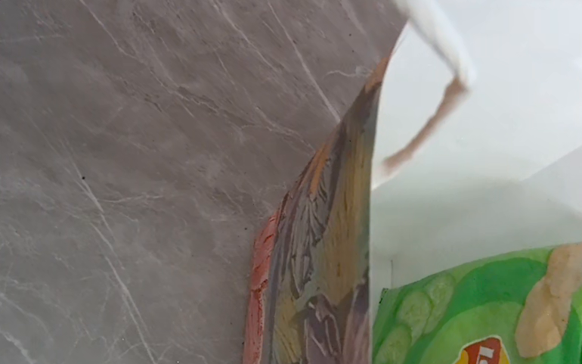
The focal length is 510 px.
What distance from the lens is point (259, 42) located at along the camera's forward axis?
0.47 meters

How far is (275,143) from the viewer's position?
42.8 cm

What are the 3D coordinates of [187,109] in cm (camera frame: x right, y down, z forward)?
(-7.8, -5.1, 42.7)

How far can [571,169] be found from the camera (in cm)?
21.8

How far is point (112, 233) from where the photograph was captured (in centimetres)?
37.5

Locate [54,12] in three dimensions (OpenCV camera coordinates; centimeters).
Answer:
(-17.8, -11.9, 44.4)

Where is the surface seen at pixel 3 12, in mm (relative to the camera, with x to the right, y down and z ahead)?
(-209, -115, 435)

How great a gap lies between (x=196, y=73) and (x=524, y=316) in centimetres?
32.5

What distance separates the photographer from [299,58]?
0.47 meters

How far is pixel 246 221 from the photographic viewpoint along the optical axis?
1.292 feet

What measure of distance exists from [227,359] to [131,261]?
0.298 ft

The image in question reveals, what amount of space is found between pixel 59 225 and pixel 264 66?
199 mm

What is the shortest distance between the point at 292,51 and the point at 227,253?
187 millimetres

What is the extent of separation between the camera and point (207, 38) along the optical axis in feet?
1.51

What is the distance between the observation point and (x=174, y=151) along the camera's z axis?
0.41 m

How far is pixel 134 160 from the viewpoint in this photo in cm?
40.1
